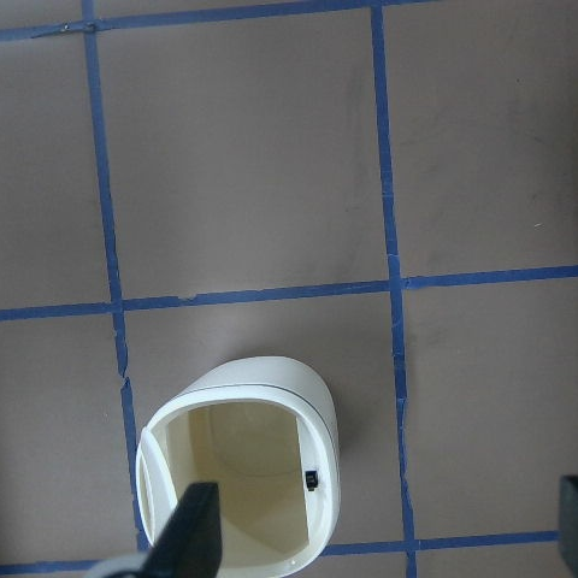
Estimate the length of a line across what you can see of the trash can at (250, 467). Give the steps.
True size ≈ 13.0 cm
Edges: (137, 467), (338, 467)
Size in pixels = 338 - 137 = 201 px
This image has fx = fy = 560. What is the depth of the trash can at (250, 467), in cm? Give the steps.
Distance = focal length * true size / size in pixels = 560 * 13.0 / 201 = 36.2 cm
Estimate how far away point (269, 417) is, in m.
0.485
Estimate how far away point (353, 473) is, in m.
0.499
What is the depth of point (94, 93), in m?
0.465
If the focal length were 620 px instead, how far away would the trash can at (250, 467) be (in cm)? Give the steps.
Distance = focal length * true size / size in pixels = 620 * 13.0 / 201 = 40.1 cm
